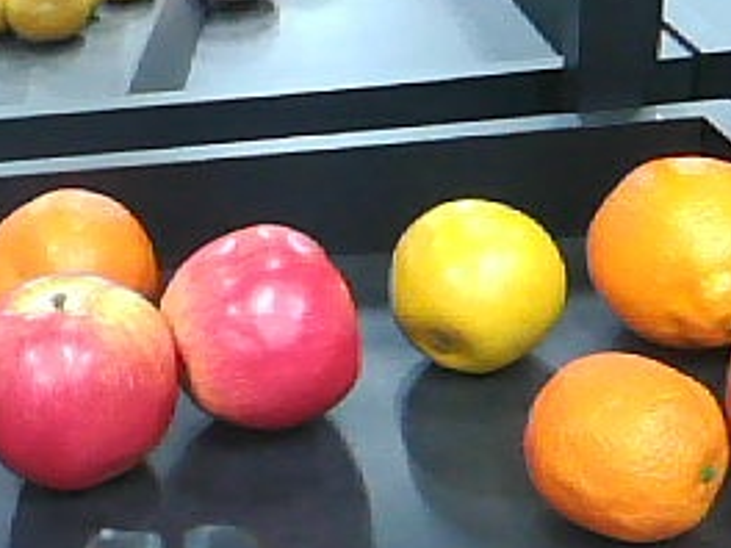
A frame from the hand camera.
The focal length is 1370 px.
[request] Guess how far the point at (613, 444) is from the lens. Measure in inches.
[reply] 20.8 in.
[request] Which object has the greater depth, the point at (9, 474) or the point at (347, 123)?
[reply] The point at (347, 123).
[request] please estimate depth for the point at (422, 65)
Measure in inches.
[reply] 44.2 in.
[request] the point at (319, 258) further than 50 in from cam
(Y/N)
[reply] N.
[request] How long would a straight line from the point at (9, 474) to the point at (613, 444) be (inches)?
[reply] 10.5 in.
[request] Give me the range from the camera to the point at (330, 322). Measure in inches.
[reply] 23.8 in.
